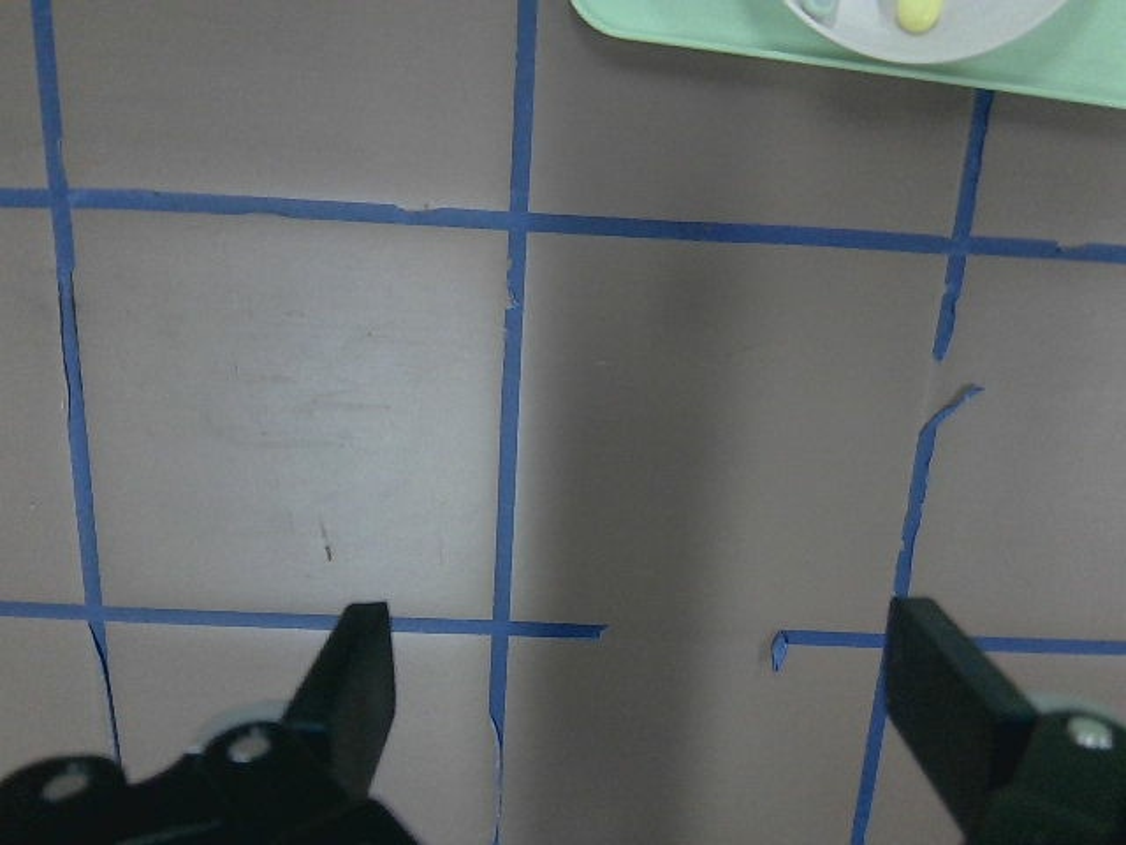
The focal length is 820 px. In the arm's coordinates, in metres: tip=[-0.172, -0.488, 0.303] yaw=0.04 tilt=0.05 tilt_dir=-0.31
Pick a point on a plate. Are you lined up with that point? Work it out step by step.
Plate: at (972, 27)
Spot straight below the gripper: (583, 368)
Error right in the image ≈ 0.197 m
Error up in the image ≈ 0.169 m
Image right, in the arm's axes = (cos(yaw), sin(yaw)) = (cos(0.04), sin(0.04)) = (0.999, 0.040)
Image up, in the arm's axes = (-sin(yaw), cos(yaw)) = (-0.040, 0.999)
Move = error right × image right + error up × image up = 0.197 × (0.999, 0.040) + 0.169 × (-0.040, 0.999) = (0.190, 0.177) m
New position = tip + move = (-0.172, -0.488) + (0.190, 0.177) = (0.018, -0.311) m
Length of the move = √(0.190² + 0.177²) = 0.260 m
Lined up (within 0.02 m)? 0.260 ≥ 0.02, so no
